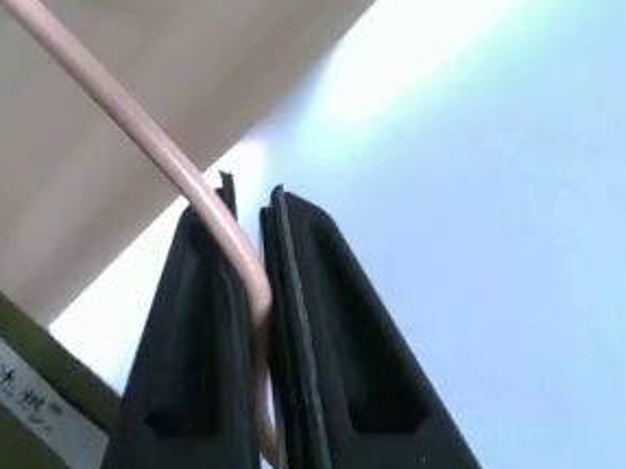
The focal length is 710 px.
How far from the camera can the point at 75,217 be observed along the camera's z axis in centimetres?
109.9

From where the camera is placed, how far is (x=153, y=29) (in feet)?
2.85

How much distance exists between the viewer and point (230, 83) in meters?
0.98

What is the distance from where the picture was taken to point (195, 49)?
91.2cm
